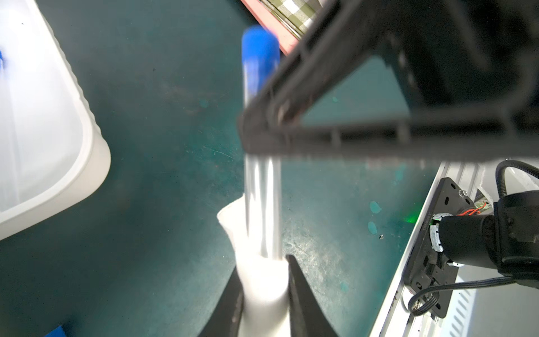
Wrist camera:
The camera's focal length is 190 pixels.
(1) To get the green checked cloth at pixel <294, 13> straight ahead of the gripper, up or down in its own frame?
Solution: Up.
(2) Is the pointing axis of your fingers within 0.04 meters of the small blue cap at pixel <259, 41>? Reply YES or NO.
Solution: NO.
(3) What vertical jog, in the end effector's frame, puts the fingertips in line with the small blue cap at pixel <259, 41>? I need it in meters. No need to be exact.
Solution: Up by 0.09 meters.
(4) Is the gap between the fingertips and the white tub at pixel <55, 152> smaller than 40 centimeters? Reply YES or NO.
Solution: YES.
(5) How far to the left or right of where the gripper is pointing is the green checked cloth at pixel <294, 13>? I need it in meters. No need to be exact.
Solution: Right by 0.05 meters.
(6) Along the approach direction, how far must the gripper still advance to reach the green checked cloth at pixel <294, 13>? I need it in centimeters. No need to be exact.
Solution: ~34 centimeters.
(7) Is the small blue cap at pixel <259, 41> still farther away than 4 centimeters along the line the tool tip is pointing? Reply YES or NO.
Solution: NO.
